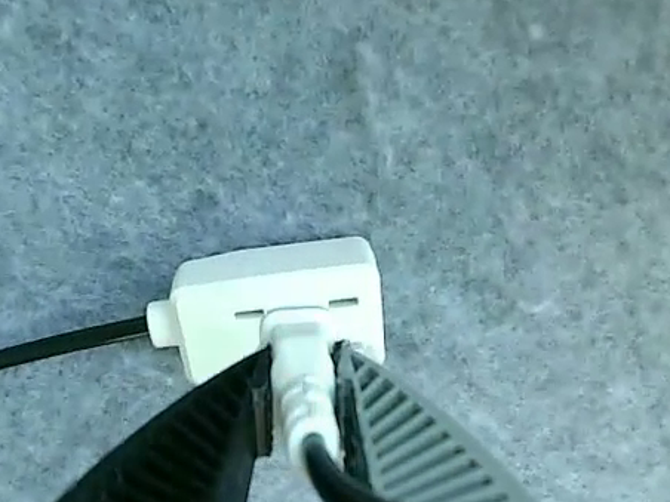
Question: What's the range from the camera to the white two-prong plug at x=292, y=330? Give it in centimetres. No need to be exact.
Answer: 14 cm.

Question: What's the range from the camera to pixel x=314, y=139? Give it in centimetres. No need to be exact.
Answer: 16 cm.

Question: What's the range from the camera to the white outlet block at x=212, y=295? Give it in centimetres. No need to be exact.
Answer: 15 cm.

Question: What's the range from the camera to pixel x=663, y=187? Give it in centimetres. No need to be exact.
Answer: 18 cm.

Question: What's the range from the camera to pixel x=140, y=12? Give it in centimetres. No need to be exact.
Answer: 15 cm.

Question: What's the range from the camera to pixel x=122, y=48? Give it in centimetres. No need to be exact.
Answer: 15 cm.

Question: how about pixel x=246, y=296, is it farther than 7 cm from the camera
Reply YES or NO.
Answer: YES.

